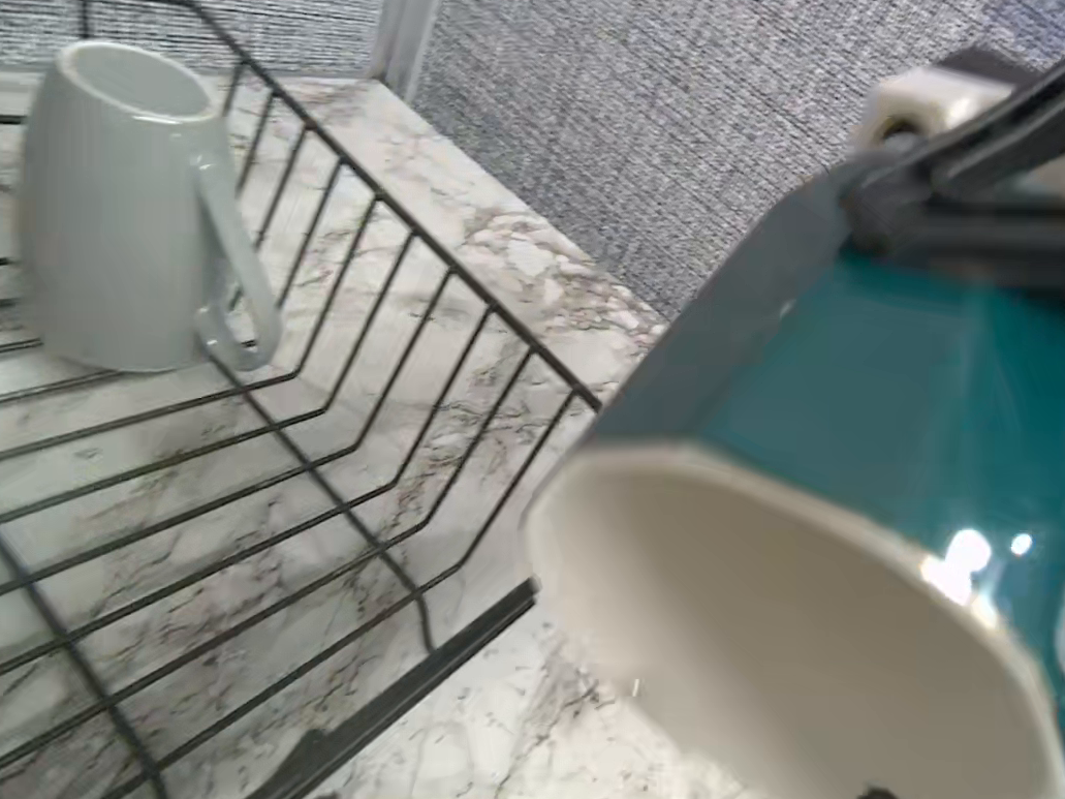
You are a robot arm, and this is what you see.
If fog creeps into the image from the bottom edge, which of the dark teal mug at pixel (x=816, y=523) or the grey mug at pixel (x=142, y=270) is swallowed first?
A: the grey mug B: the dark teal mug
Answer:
B
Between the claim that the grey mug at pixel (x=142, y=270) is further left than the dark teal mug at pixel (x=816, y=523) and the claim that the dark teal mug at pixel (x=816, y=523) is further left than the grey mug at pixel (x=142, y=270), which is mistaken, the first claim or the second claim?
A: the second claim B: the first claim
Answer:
A
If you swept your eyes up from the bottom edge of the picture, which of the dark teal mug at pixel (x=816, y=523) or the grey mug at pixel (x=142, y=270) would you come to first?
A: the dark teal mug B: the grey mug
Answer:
A
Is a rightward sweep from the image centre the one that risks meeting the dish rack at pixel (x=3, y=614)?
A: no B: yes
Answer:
A
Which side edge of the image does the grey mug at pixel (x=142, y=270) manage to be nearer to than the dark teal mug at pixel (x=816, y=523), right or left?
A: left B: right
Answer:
A
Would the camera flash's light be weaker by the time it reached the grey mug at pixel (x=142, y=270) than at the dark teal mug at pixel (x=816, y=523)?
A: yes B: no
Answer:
A
